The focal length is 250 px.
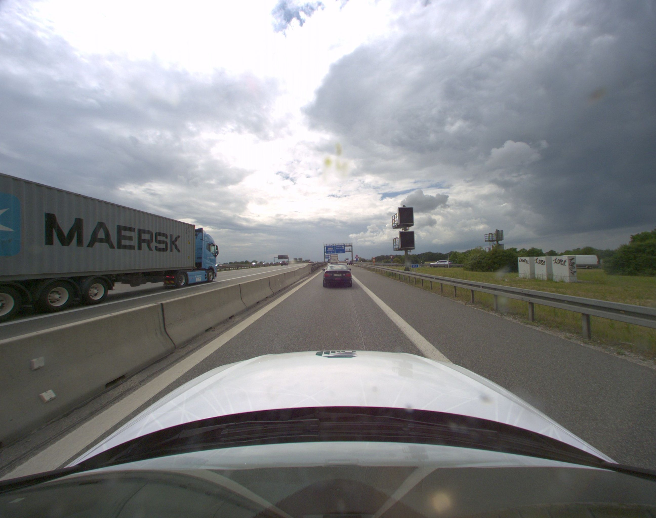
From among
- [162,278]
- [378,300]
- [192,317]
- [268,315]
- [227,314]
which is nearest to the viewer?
[192,317]

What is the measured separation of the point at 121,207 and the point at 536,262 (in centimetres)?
2696

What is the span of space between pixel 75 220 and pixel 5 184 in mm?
1983

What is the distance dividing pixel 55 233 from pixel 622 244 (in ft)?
126

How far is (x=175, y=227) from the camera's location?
14.2 metres

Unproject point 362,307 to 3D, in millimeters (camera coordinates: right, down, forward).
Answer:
(935, 1585, 7821)

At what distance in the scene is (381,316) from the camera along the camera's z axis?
6638mm

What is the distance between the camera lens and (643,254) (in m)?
20.8

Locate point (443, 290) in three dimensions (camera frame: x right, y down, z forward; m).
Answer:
(5.30, 1.55, 11.75)

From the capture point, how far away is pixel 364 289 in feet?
40.7

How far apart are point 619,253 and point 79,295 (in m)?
37.3

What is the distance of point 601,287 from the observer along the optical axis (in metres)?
12.7

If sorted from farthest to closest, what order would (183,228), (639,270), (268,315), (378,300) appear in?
(639,270), (183,228), (378,300), (268,315)

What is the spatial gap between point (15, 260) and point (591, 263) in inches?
2413

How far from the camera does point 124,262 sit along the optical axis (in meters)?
10.5

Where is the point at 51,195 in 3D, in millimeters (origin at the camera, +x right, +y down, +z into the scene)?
(-8852, -1942, 7730)

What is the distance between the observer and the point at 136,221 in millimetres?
11302

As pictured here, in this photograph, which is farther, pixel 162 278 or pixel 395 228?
pixel 395 228

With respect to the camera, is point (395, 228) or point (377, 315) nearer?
point (377, 315)

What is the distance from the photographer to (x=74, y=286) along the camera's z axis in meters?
8.43

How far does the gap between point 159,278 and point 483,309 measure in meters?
14.7

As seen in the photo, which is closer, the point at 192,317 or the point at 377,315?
the point at 192,317

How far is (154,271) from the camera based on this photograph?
12.5 metres
